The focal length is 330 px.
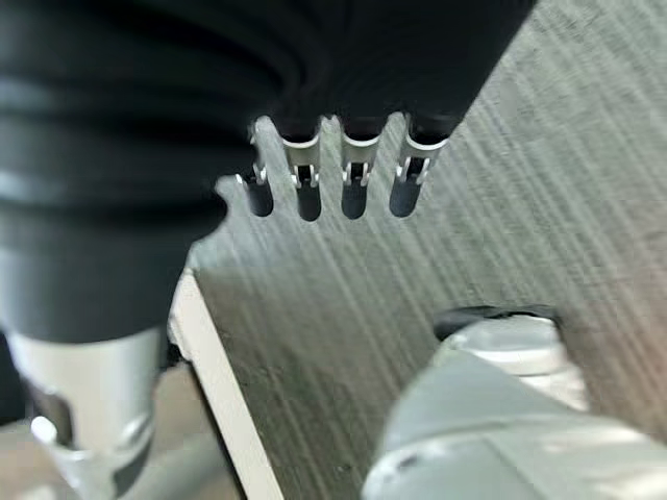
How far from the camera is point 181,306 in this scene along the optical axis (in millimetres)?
717

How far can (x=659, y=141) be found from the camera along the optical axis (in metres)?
0.412

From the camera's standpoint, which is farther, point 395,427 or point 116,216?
point 395,427

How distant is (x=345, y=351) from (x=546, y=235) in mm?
368

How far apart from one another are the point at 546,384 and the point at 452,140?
0.365m

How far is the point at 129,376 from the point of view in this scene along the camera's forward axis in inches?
2.52

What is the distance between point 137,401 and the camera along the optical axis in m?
0.068

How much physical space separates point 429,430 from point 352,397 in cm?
43.7

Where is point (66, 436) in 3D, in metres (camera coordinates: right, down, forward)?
(-0.049, 0.033, 0.064)

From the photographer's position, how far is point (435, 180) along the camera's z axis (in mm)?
523

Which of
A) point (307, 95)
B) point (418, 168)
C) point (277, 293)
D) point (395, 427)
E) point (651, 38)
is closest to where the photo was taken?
point (307, 95)

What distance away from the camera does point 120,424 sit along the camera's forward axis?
6.7 centimetres

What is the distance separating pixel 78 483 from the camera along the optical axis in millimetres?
72

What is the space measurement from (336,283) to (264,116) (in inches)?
21.58

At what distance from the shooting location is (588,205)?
0.451m

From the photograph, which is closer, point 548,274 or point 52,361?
point 52,361

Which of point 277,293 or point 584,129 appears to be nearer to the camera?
point 584,129

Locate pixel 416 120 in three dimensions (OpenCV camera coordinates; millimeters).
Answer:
(31, -46, 103)

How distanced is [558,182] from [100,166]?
0.562 metres

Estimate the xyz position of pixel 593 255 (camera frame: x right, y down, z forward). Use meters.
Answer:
(0.379, -0.014, 0.454)

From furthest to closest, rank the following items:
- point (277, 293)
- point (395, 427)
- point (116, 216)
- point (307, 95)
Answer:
point (277, 293) → point (395, 427) → point (307, 95) → point (116, 216)

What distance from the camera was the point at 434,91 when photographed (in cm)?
7.7

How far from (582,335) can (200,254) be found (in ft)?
2.290
